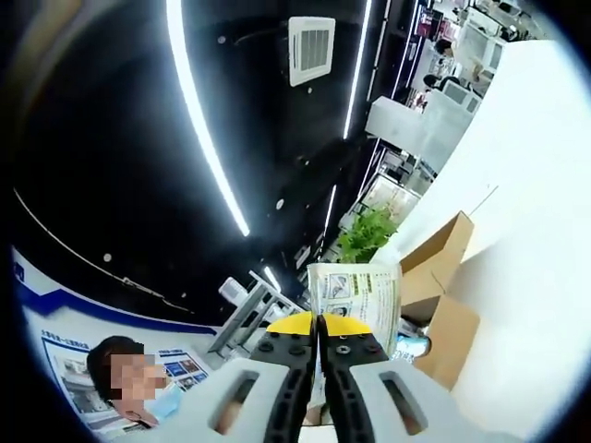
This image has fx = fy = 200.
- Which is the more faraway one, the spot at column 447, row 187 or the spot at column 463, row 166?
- the spot at column 447, row 187
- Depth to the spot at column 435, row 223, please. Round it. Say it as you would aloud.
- fifty-nine centimetres
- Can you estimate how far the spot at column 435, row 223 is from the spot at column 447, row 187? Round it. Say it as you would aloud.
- eighteen centimetres
